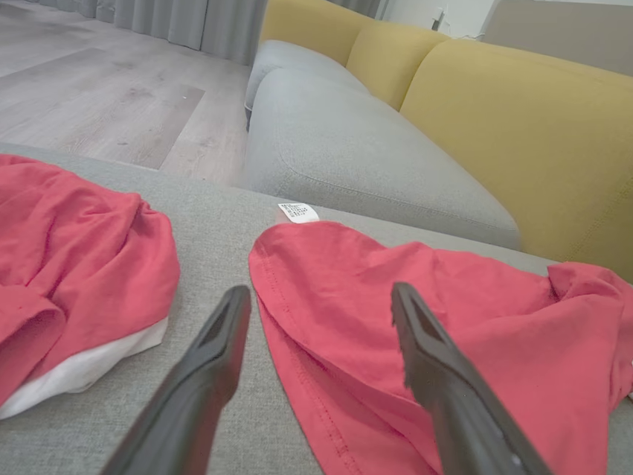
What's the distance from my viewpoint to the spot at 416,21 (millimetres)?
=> Estimated at 2443 mm.
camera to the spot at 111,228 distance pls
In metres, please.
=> That's 0.214 m.
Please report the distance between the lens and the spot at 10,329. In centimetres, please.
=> Somewhere near 14.9 cm.
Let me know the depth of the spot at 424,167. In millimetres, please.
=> 794 mm, roughly.
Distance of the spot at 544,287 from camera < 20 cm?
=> no
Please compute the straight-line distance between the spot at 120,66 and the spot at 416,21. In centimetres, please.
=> Estimated: 184.6 cm.
